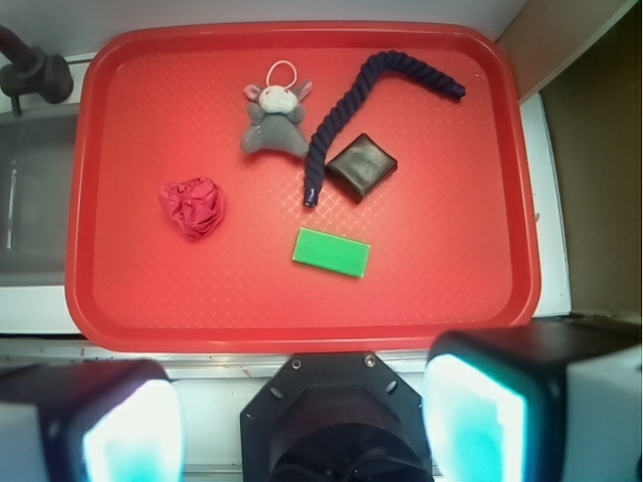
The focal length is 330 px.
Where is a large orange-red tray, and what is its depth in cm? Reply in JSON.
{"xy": [112, 300], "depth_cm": 27.5}
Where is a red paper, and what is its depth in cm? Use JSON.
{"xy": [194, 207], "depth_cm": 25.9}
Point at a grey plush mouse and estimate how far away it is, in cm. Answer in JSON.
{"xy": [274, 118], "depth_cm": 26.5}
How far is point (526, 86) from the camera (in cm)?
29.4
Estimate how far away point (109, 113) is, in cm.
29.8
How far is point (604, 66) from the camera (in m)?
0.248
